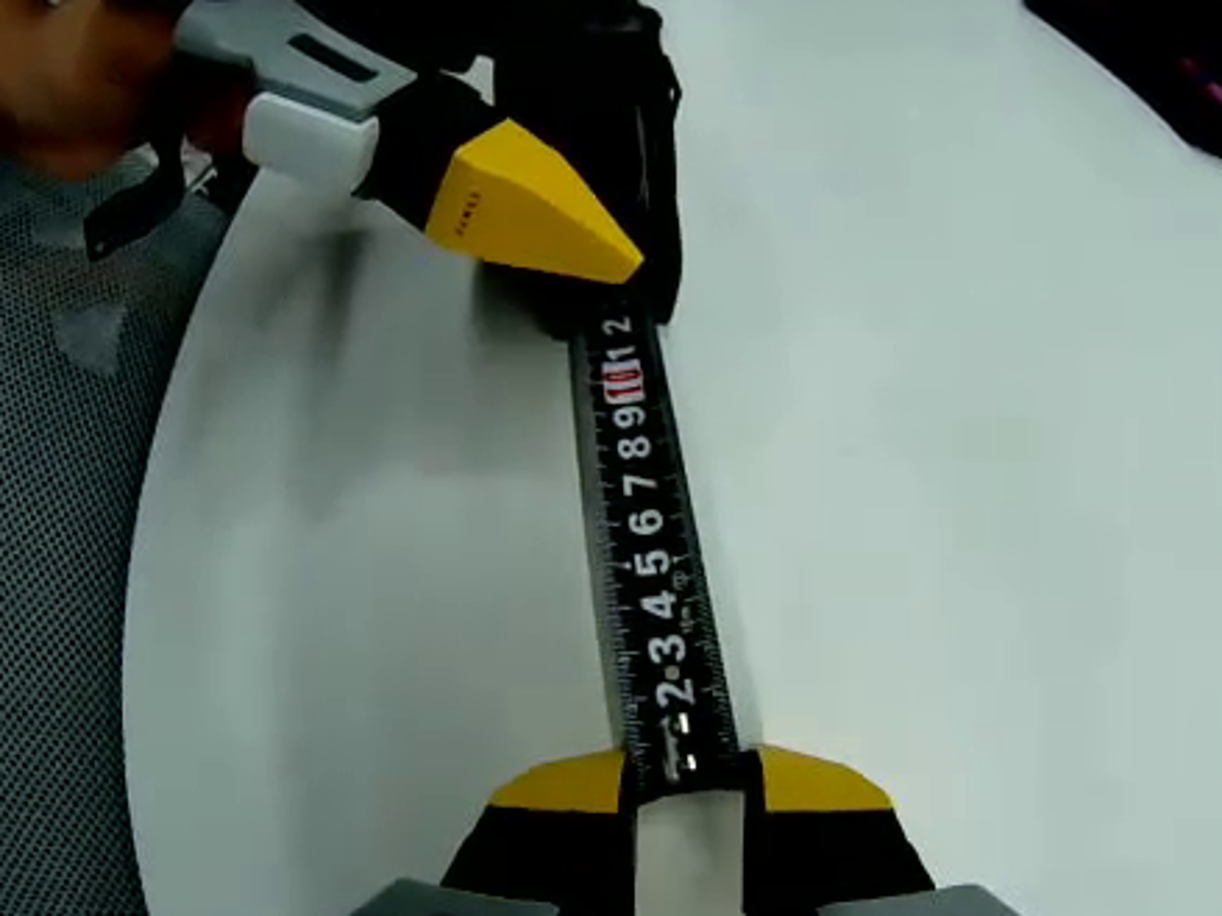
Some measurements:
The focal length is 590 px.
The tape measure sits 11.5 cm from the camera.
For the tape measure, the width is 2.3 cm.
